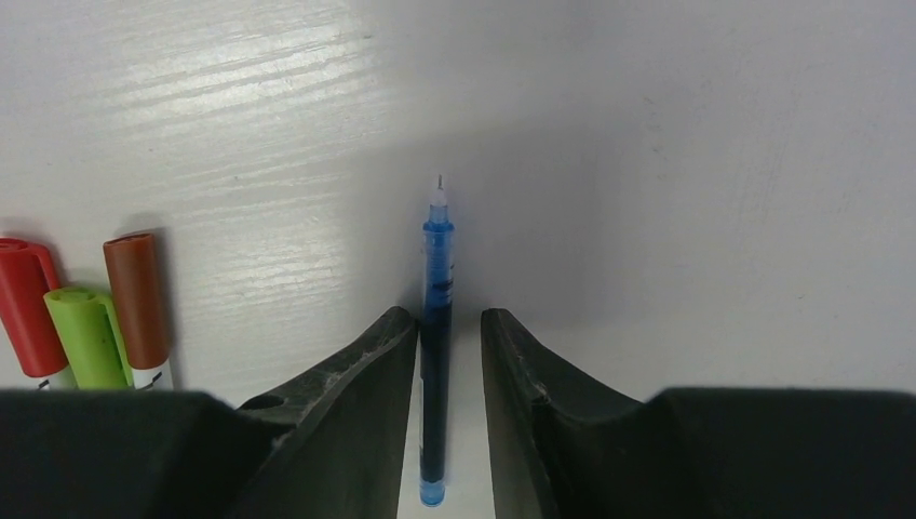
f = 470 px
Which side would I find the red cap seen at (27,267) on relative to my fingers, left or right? left
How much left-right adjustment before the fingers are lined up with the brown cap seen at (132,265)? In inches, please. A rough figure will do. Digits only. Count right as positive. -3
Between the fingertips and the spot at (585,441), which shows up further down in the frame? The spot at (585,441).
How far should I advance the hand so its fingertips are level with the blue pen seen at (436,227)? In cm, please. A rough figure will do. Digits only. 1
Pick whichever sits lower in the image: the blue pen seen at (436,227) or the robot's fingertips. The robot's fingertips.
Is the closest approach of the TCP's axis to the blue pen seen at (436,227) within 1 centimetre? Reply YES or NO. NO.
